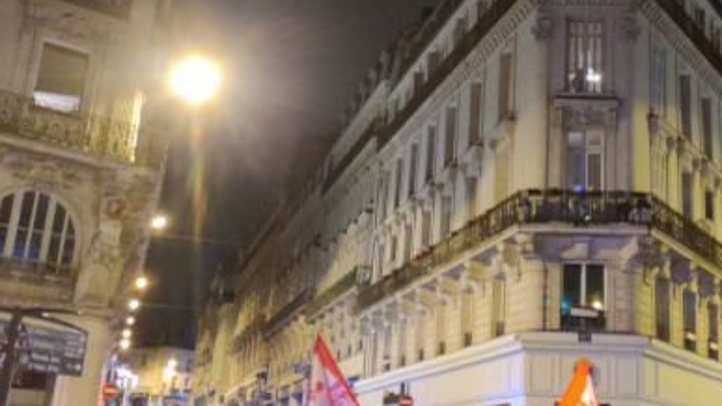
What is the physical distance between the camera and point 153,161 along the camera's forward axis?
2595 centimetres

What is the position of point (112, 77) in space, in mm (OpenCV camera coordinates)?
(-7261, -3763, 25912)

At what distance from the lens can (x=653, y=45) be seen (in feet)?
86.0

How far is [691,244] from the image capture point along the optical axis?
2499 centimetres

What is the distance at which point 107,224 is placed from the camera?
2492 centimetres

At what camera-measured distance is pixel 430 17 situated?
38805 mm

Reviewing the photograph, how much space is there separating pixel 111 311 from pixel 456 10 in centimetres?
1823

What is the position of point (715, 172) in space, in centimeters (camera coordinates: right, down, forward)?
(1346, -120, 2911)

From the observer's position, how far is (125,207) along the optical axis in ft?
82.7

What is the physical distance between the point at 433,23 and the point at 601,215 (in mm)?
16081

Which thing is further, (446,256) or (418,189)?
(418,189)

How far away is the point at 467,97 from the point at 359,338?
14.3m

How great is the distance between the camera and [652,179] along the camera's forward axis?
24610 mm

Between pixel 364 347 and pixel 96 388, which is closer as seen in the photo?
pixel 96 388

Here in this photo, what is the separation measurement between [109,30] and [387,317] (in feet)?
52.3

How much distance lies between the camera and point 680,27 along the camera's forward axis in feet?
90.1

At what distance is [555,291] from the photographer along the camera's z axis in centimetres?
2379

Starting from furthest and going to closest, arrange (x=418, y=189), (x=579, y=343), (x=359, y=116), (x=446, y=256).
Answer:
(x=359, y=116), (x=418, y=189), (x=446, y=256), (x=579, y=343)

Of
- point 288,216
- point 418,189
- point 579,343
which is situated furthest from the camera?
point 288,216

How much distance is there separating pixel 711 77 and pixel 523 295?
13039 mm

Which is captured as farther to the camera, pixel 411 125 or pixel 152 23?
pixel 411 125

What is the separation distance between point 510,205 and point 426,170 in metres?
9.27

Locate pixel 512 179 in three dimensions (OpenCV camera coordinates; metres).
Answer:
(4.97, -0.77, 26.06)
